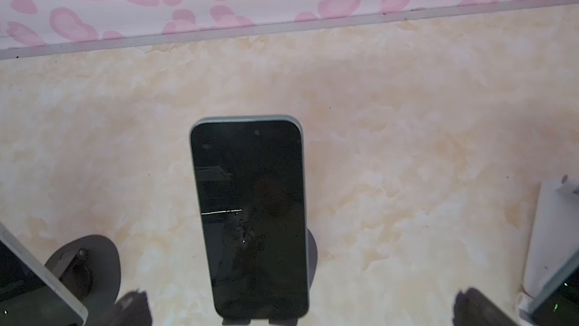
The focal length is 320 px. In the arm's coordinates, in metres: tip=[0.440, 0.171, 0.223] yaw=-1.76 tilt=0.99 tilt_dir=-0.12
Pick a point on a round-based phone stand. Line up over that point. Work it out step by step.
Round-based phone stand: at (86, 266)
Spot straight below the gripper: (320, 315)
Offset right in the picture ≈ -0.228 m
Offset up in the picture ≈ 0.040 m
Picture right, in the arm's axes = (cos(yaw), sin(yaw)) = (cos(-1.76), sin(-1.76)) = (-0.188, -0.982)
Picture up, in the arm's axes = (-sin(yaw), cos(yaw)) = (0.982, -0.188)
Move = offset right × picture right + offset up × picture up = -0.228 × (-0.188, -0.982) + 0.040 × (0.982, -0.188) = (0.082, 0.216) m
Goal = tip + move = (0.440, 0.171) + (0.082, 0.216) = (0.522, 0.387) m
Length of the move = √(0.082² + 0.216²) = 0.231 m
Lined up to begin with (within 0.02 m)? 0.231 ≥ 0.02, so no
